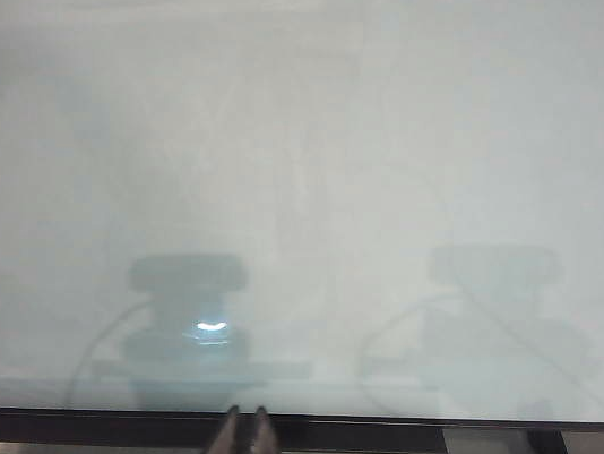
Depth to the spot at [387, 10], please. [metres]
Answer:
0.241 metres
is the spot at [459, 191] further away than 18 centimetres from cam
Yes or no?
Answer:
yes
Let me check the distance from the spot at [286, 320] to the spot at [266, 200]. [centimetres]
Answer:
9.5 centimetres
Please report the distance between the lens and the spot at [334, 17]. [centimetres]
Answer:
24.4 centimetres
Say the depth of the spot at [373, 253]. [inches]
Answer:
12.6 inches
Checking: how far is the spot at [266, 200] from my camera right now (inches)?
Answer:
11.9 inches
